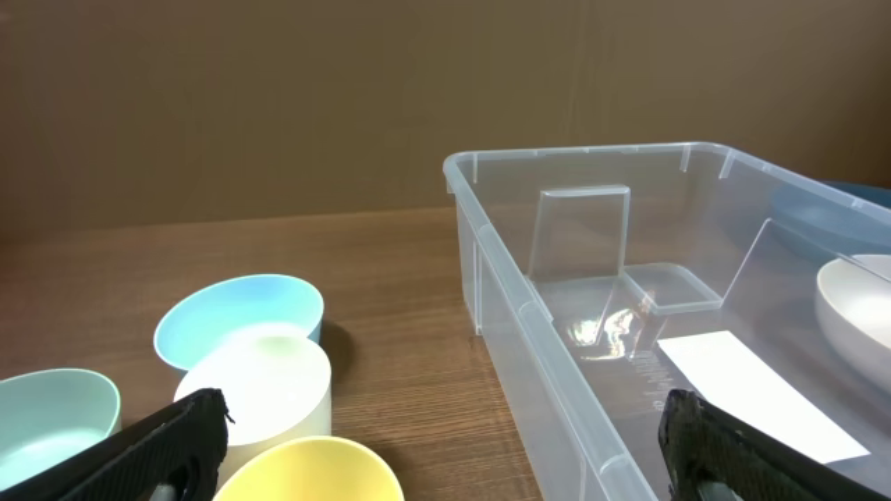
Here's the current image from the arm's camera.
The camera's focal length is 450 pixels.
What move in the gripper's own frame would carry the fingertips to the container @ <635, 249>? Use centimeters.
Right: 19.6 cm, down: 13.3 cm, forward: 35.4 cm.
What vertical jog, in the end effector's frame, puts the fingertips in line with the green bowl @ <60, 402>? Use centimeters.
Down: 14.4 cm.
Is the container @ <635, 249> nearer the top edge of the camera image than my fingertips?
Yes.
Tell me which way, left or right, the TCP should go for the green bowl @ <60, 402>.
Left.
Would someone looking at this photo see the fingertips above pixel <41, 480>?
Yes.
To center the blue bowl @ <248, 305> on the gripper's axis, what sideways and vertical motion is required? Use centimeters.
Left: 17.3 cm, down: 14.2 cm.
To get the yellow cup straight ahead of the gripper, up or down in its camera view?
Down.
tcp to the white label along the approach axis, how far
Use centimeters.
19.2 cm.
